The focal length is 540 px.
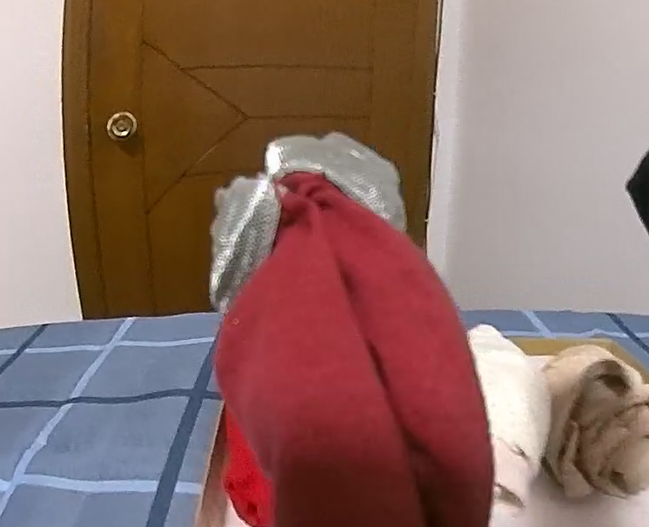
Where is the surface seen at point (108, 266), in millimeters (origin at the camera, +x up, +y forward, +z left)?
(13, 1159, 496)

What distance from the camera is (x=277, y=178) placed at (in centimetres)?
9.9

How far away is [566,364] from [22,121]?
1145 millimetres

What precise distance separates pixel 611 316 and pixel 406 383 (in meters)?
0.57

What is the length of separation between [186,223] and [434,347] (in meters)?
1.19

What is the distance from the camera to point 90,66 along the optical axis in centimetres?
103.3

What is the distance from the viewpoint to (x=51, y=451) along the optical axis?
0.30 m

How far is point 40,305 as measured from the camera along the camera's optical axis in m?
1.11

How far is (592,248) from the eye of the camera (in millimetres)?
990

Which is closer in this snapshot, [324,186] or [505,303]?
[324,186]

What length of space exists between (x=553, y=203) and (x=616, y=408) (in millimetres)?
930

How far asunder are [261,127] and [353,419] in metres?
1.21

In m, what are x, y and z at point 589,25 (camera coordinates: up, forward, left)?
(0.525, 0.927, -0.511)

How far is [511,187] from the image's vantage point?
1212mm

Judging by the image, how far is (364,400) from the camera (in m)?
0.07

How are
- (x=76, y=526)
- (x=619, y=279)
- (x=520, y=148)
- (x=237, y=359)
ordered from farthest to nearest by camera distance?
(x=520, y=148) > (x=619, y=279) > (x=76, y=526) > (x=237, y=359)

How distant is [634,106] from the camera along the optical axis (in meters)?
0.85

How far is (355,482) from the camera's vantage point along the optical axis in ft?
0.21

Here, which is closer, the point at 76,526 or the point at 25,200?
the point at 76,526

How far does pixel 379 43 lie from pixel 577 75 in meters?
0.50

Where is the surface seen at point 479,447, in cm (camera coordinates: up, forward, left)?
(-2.6, 7.1, -2.2)

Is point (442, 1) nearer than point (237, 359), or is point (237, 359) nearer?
point (237, 359)

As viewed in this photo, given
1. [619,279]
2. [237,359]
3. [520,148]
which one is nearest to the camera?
[237,359]
